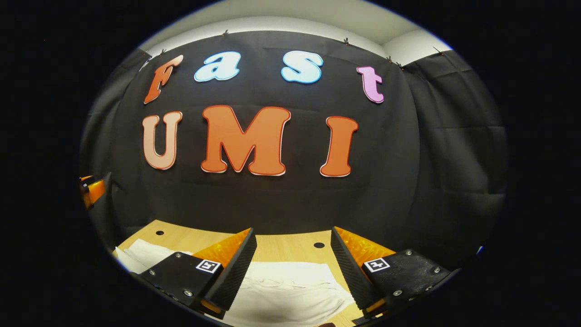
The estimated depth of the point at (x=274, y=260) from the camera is 17.9 in.
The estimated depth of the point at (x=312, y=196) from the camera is 25.3 in.
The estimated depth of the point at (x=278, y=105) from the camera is 19.9 in.
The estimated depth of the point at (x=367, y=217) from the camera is 27.7 in.
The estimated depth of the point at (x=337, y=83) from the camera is 21.3 in.
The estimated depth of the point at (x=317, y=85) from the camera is 20.6 in.
